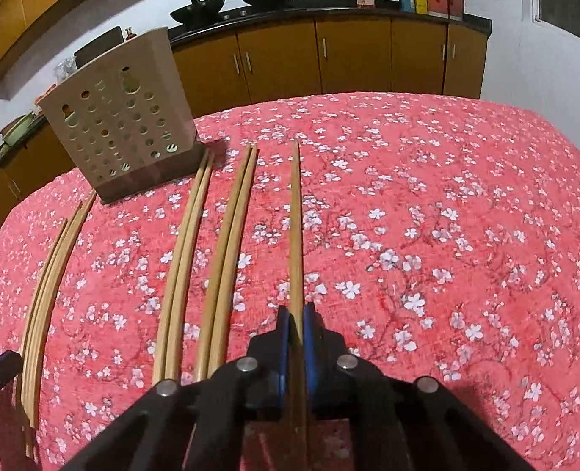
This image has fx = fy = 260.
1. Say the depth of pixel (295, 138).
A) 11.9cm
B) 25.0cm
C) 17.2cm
B
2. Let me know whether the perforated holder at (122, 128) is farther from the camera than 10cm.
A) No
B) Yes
B
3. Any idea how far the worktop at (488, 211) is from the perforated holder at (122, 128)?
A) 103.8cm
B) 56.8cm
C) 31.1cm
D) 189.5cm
C
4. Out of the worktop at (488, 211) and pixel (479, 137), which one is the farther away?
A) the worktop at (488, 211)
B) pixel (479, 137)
B
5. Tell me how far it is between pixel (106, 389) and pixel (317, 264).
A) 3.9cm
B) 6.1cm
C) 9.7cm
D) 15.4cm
D
